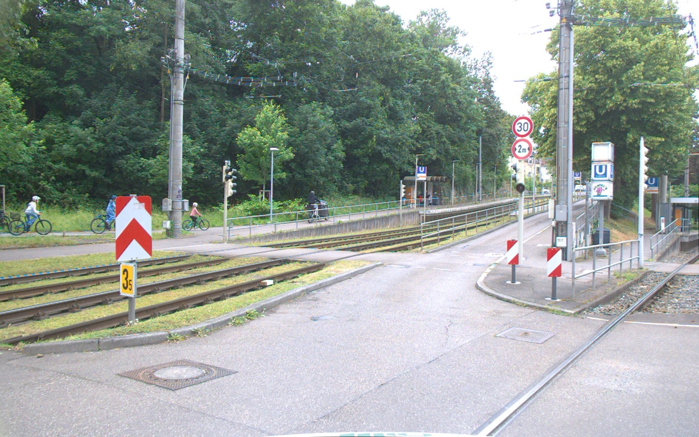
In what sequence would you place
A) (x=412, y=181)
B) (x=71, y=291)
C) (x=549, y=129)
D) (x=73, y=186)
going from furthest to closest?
(x=412, y=181) → (x=73, y=186) → (x=549, y=129) → (x=71, y=291)

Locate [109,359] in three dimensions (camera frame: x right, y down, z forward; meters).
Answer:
(-2.50, 1.40, 5.98)

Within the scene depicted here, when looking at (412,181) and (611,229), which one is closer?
(611,229)

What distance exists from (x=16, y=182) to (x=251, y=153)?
1428 centimetres

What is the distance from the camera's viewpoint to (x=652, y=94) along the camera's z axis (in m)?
30.6

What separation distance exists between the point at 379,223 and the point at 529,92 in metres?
12.3

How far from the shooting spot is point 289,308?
945cm

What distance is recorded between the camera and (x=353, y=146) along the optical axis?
164 ft

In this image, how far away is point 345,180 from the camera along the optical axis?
155 feet

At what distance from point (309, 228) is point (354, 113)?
21225 millimetres

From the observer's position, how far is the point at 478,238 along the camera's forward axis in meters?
25.7

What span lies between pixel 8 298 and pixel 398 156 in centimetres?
4208

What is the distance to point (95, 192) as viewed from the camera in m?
39.5

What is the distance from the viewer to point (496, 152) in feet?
247

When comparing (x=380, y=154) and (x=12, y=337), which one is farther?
(x=380, y=154)

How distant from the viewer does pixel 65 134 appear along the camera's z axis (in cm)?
3724

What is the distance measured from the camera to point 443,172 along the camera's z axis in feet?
205

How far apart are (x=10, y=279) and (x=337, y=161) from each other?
3069 centimetres

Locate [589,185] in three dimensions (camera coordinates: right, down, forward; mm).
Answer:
(9061, -1066, 22687)

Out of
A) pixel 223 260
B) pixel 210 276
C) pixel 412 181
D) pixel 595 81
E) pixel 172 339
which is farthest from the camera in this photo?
pixel 412 181

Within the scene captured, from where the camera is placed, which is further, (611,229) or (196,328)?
(611,229)

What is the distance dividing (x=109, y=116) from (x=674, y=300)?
34.6 metres

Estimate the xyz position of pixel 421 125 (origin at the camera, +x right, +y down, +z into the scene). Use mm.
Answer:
(6360, -8189, 56736)
